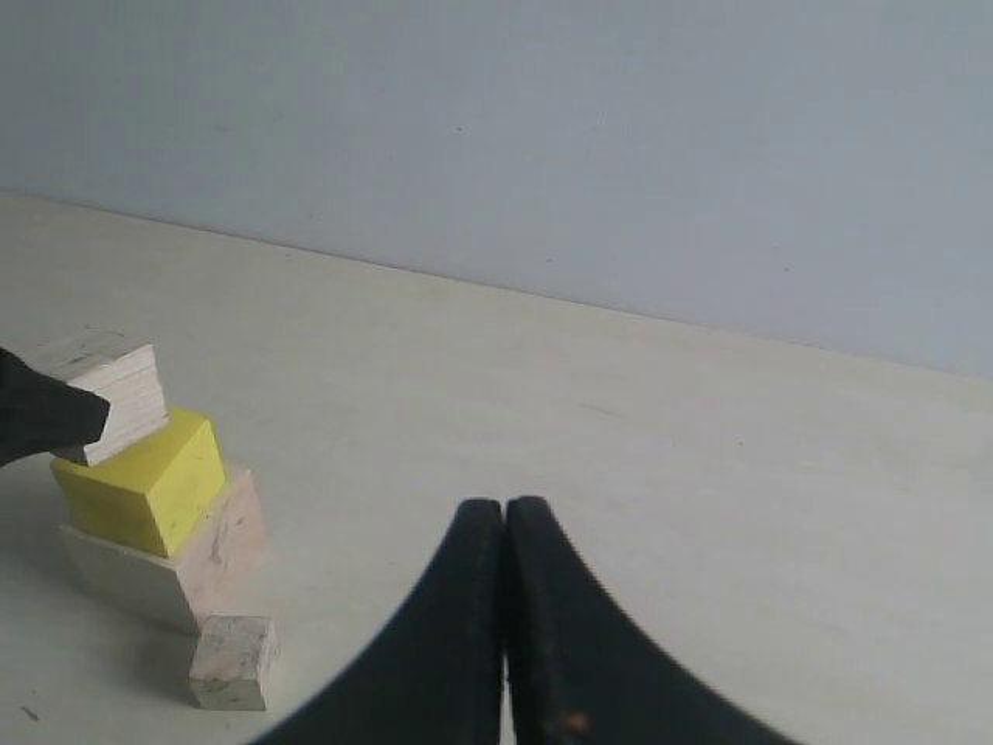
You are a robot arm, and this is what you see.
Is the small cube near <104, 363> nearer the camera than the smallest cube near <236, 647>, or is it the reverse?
The small cube is the nearer one.
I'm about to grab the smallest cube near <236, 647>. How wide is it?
Best guess: 0.043 metres.
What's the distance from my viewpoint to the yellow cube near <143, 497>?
That's 0.407 metres.
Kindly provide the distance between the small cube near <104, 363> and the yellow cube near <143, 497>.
They're about 0.078 metres apart.
